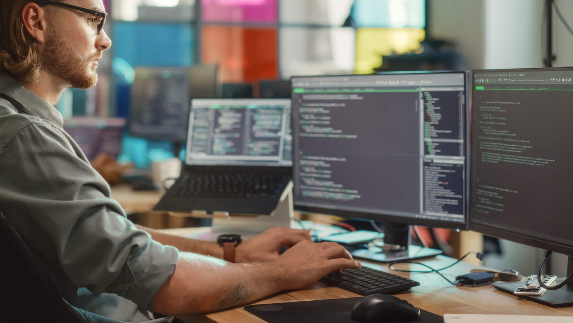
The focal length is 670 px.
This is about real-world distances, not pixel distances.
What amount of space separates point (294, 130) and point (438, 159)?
1.52 feet

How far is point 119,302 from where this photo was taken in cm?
137

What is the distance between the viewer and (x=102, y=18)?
4.66 ft

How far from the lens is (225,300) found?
4.22 ft

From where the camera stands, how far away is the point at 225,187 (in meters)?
2.13

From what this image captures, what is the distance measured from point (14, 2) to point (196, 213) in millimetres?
948

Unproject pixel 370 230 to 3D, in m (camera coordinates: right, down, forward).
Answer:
(0.29, 0.24, 2.31)

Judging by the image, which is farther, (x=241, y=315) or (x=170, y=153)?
(x=170, y=153)

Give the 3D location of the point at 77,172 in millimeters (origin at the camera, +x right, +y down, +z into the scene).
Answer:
(-362, 19, 1149)

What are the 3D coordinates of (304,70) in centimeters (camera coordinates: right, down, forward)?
(13, -68, 495)

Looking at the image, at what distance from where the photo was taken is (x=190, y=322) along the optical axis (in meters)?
1.32

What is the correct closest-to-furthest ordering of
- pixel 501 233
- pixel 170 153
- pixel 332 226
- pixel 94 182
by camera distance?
pixel 94 182, pixel 501 233, pixel 332 226, pixel 170 153

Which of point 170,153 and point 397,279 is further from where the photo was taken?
point 170,153

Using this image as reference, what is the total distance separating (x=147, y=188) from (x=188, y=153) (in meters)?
1.05

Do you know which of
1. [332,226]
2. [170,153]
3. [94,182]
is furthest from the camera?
[170,153]

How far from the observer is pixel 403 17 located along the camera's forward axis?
517cm

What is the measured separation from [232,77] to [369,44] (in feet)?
3.66

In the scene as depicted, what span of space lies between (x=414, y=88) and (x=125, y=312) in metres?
0.85

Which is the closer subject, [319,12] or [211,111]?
[211,111]

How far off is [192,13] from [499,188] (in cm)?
364

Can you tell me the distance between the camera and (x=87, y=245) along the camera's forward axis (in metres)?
1.12

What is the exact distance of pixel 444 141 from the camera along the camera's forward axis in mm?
1596

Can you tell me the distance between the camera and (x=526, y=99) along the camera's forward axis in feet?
4.55
